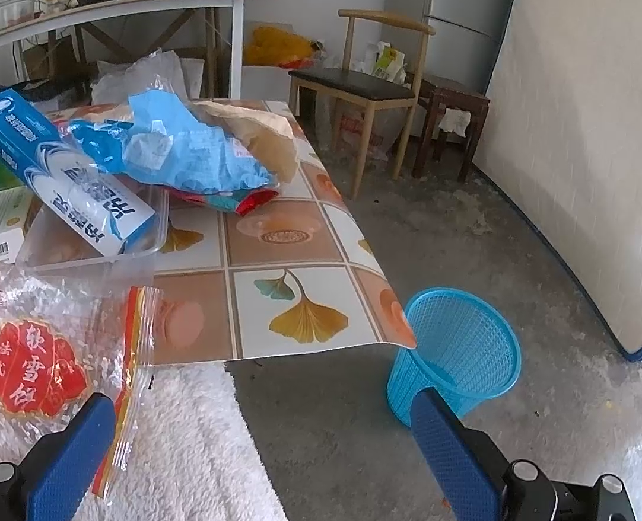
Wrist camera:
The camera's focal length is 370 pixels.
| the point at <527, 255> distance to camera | 1290 mm |
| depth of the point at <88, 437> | 75 mm |
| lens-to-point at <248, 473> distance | 197 mm |
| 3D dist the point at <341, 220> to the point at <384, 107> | 997 mm |
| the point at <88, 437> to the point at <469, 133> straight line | 1764 mm |
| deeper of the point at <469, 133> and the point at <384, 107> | The point at <469, 133> |
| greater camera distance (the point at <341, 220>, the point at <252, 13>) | The point at <252, 13> |
